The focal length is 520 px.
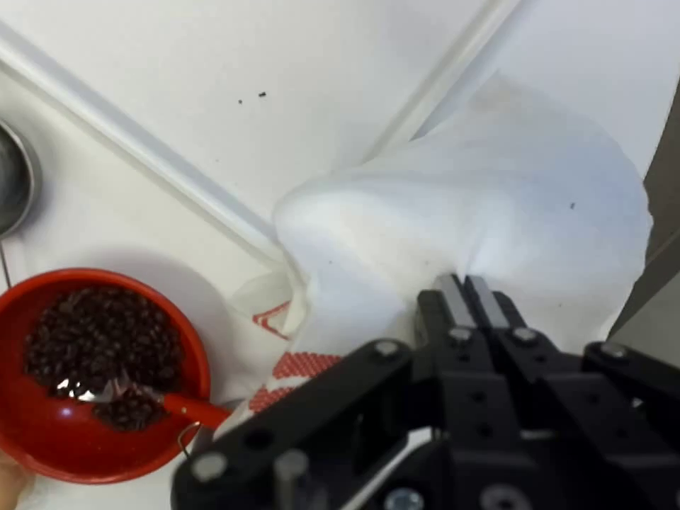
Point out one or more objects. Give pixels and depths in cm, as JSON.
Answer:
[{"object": "cloth", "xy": [533, 191], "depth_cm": 16.4}]

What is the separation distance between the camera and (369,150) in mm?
394

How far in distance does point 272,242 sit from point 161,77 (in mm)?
141

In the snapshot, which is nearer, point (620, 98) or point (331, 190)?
point (331, 190)

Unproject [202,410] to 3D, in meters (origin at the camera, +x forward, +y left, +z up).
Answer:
(0.362, 0.094, -0.107)

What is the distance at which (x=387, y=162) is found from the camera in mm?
179

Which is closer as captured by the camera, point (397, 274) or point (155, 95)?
point (397, 274)

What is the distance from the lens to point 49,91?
0.364 m

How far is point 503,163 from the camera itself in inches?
6.86

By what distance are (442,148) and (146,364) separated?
1.002 ft

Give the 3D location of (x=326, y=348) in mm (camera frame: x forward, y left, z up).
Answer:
(163, 4, -29)

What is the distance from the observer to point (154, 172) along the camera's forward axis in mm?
390

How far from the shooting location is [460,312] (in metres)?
0.142

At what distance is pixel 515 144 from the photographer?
18.0 centimetres

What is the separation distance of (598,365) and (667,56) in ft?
1.237

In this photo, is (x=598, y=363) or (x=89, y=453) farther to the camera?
(x=89, y=453)

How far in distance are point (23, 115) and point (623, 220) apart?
385 millimetres

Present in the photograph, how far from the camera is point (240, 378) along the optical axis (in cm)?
43.4
